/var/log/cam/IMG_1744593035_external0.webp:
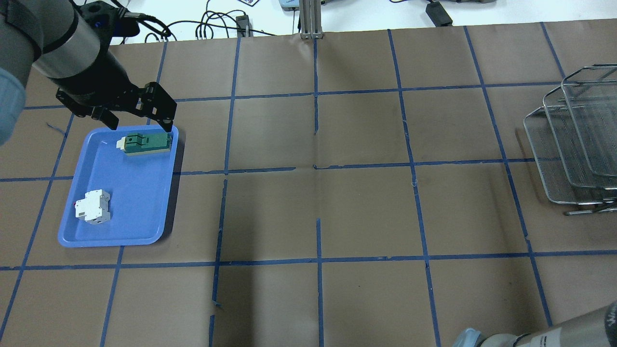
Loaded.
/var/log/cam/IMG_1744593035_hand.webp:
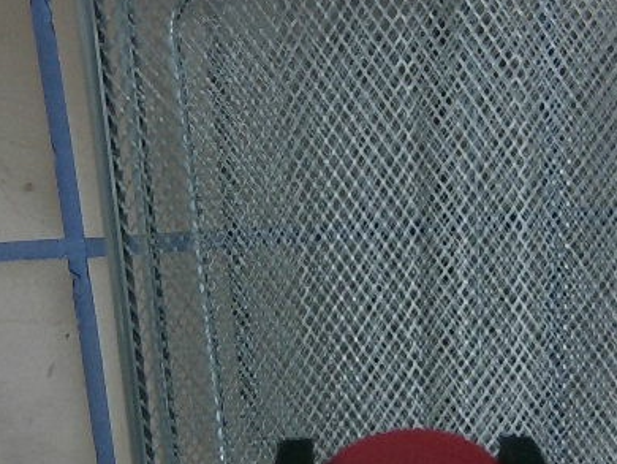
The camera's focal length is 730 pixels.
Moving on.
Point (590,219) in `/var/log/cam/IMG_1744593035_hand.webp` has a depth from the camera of 13.1 inches.
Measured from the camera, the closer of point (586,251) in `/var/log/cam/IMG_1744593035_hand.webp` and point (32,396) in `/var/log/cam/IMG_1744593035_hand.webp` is point (586,251) in `/var/log/cam/IMG_1744593035_hand.webp`.
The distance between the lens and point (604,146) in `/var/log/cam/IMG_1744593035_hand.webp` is 12.8 inches.
